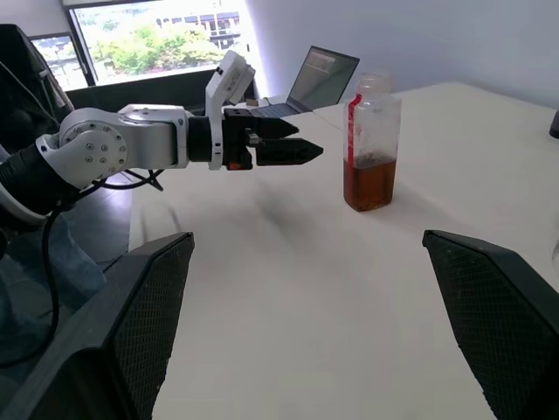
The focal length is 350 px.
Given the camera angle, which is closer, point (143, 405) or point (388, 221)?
point (143, 405)

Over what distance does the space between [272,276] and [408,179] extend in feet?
0.815

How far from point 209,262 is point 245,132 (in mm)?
143

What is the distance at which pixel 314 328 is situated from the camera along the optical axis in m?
0.285

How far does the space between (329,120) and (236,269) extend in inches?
17.74

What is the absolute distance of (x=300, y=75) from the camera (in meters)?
1.262

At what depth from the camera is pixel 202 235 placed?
40.8 centimetres

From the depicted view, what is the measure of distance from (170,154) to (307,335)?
0.221m

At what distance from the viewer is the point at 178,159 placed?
36.1 cm

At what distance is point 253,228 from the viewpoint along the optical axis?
412 mm

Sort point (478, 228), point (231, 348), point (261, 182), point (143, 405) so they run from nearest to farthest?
point (143, 405) → point (231, 348) → point (478, 228) → point (261, 182)

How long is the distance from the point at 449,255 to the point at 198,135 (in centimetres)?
30.9

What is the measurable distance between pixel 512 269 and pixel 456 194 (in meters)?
0.404

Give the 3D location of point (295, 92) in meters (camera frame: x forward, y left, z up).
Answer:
(1.261, -0.075, 0.431)

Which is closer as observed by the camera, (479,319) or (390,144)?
(479,319)

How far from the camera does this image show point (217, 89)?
1.132 feet

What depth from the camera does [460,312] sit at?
84mm

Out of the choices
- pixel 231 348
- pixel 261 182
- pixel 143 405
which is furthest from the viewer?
pixel 261 182

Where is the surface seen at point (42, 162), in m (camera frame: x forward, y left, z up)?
(0.311, 0.211, 0.044)

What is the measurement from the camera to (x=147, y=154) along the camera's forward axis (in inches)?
13.44

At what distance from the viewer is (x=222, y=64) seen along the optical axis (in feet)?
1.152

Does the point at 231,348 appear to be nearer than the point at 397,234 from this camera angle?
Yes

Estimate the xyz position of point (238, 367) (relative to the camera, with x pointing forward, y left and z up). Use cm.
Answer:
(26.2, 2.8, -11.9)
